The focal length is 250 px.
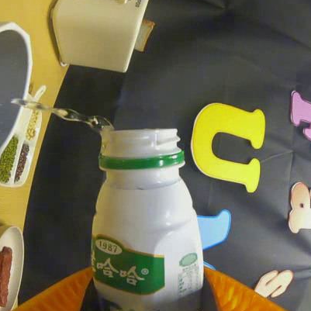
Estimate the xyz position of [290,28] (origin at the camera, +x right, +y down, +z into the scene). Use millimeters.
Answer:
(808, -894, 1193)

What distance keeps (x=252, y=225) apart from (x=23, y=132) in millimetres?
932

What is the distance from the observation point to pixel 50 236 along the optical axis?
0.78 m

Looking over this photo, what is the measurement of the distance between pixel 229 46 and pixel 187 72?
33.8 centimetres

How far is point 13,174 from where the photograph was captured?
454 millimetres

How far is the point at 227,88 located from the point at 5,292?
3.835 ft

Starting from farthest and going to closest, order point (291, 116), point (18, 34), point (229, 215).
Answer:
1. point (291, 116)
2. point (229, 215)
3. point (18, 34)

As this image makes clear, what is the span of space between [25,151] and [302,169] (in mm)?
1214

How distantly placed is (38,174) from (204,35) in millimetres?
1049

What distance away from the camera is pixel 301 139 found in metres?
1.19

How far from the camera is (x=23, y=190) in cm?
61.2

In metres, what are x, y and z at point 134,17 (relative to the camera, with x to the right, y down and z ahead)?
(-0.055, -0.423, 0.583)

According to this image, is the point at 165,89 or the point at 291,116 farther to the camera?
the point at 291,116

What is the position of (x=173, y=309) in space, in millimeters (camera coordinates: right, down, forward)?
(8, 82, 98)

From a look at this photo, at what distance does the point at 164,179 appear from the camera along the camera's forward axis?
0.10m

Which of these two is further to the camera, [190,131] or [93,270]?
[190,131]

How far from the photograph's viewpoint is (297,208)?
1.07 m

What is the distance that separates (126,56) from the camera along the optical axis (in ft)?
2.40

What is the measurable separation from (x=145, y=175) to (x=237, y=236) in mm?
983

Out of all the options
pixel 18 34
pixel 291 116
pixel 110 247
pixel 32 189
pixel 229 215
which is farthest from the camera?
pixel 291 116

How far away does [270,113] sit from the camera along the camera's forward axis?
1152 mm

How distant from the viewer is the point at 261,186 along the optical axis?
1036 mm

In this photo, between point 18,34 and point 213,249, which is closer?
point 18,34
